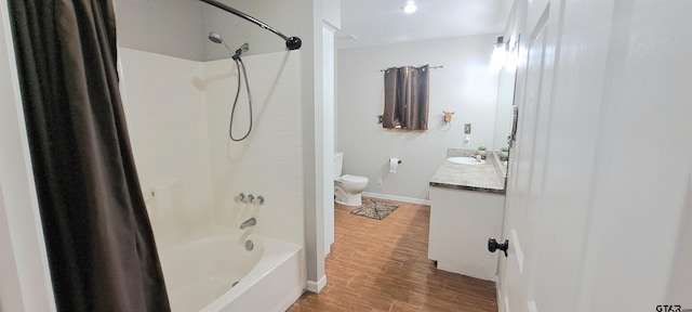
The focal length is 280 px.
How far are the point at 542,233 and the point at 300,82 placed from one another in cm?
163

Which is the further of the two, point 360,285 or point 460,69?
point 460,69

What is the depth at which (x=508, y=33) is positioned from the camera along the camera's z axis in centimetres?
274

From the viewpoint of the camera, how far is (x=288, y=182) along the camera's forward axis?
208 centimetres

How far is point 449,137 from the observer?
391 centimetres

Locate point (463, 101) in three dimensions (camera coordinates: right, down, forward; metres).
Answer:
(1.57, -0.73, 3.78)

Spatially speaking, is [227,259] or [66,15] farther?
[227,259]

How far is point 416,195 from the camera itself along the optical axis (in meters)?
4.27

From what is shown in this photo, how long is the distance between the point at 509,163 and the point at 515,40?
969mm

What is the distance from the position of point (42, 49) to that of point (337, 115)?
13.0 ft

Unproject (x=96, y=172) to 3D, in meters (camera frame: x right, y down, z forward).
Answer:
(-0.66, 0.04, 0.74)

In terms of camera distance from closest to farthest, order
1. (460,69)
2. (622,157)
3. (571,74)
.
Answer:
(622,157) < (571,74) < (460,69)

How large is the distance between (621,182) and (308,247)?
2.00 metres

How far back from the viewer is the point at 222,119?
223 cm

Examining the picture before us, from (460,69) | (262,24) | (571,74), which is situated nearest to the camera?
(571,74)

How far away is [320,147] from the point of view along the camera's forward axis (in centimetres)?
202

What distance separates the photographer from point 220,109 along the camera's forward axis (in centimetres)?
222

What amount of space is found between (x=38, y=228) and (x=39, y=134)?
236mm

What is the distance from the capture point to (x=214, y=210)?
2428 millimetres

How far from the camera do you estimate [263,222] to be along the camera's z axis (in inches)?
87.0

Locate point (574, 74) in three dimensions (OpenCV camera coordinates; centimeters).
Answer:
(41, -15, 50)

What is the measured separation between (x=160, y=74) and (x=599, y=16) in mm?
2285

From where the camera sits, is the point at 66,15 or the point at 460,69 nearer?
the point at 66,15
